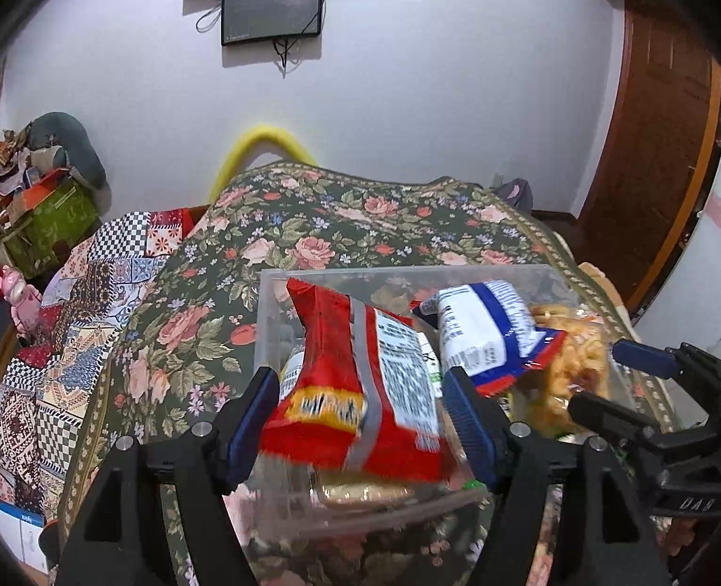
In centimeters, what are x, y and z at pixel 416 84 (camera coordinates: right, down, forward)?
(25.4, -95.4, 105.6)

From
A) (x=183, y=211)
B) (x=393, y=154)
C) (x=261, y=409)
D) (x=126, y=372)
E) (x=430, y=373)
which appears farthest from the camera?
(x=393, y=154)

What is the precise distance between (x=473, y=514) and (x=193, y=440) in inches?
7.17

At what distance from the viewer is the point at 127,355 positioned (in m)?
0.245

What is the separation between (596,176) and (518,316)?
219.1 centimetres

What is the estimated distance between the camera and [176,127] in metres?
0.940

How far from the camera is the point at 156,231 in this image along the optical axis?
0.632 meters

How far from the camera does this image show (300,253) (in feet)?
1.100

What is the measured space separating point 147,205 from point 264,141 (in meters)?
0.694

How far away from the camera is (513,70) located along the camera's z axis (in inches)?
39.73

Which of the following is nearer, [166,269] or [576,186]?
[166,269]

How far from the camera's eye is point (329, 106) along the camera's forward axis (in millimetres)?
1075

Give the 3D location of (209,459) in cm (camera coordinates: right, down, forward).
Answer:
(-4.1, 4.5, 6.2)

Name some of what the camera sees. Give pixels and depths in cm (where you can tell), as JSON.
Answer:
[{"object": "red snack bag", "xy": [362, 388], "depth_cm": 11.2}, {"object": "green box", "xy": [46, 227]}, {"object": "bedspread", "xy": [314, 237], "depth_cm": 35.2}, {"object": "wooden door", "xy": [654, 147]}, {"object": "patchwork quilt", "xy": [79, 298]}, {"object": "clear plastic bin", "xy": [267, 331]}]

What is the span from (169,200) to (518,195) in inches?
69.21

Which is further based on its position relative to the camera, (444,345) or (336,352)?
(444,345)

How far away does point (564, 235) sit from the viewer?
1682mm

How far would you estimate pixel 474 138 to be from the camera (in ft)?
4.245
